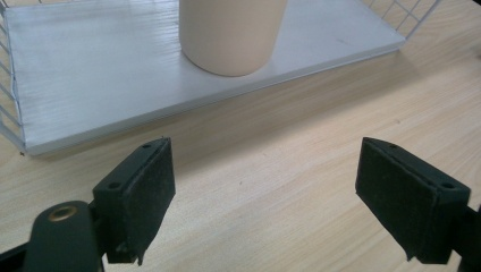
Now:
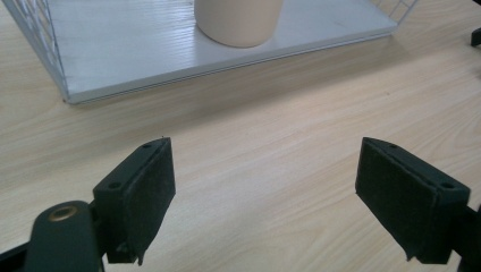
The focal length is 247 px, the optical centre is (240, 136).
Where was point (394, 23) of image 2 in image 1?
[401, 37]
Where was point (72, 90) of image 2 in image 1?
[30, 141]
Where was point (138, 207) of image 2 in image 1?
on the gripper
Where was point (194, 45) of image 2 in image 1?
[179, 76]
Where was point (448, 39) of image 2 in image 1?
[459, 52]
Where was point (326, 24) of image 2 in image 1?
[328, 42]
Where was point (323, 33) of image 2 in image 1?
[326, 53]
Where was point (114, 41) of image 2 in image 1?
[85, 74]
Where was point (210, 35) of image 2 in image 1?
[197, 63]
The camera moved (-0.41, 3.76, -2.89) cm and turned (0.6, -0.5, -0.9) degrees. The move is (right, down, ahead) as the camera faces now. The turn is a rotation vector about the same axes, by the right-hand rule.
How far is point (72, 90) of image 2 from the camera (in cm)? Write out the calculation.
Same point in image 1: (30, 141)
Lens distortion: small
With the camera's turn undone = (30, 141) rotated by (-0.6, 0.5, 0.9) degrees = (34, 140)
Disparity in y = 140 - 90 = 50 px
Pixels from centre = 140 - 136 = 4 px
Depth = (focal length * move down - pixels from centre * move ahead) / disparity = (247 * 3.76 - 4 * (-2.89)) / 50 = (928.72 - (-11.56)) / 50 = 940.28 / 50 = 18.8 cm
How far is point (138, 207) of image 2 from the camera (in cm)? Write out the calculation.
Same point in image 1: it moves with the camera, so can't triangulate
Estimated depth: about 7.1 cm
